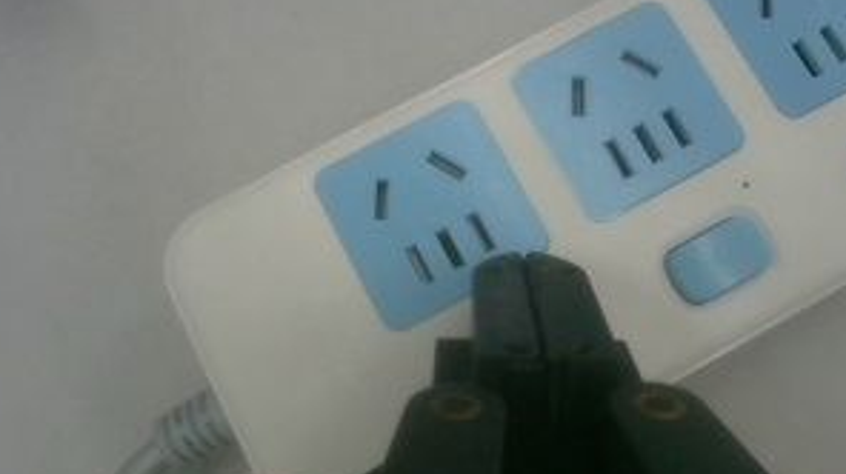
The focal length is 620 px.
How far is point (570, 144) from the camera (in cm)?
11.6
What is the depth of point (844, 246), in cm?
11.3
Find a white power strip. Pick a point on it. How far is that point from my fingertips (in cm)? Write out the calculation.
Where the fingertips would meet: pixel (516, 298), depth ≈ 11.2 cm
White power strip: pixel (755, 124), depth ≈ 11.6 cm
Forward = object depth - fingertip depth = 11.6 - 11.2 = 0.4 cm
Right of the fingertips ≈ 4.5 cm
Down from the fingertips ≈ -3.2 cm
Total distance = sqrt(forward^2 + right^2 + down^2) = sqrt(0.4^2 + 4.5^2 + (-3.2)^2) = 5.5 cm
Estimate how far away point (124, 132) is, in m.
0.149
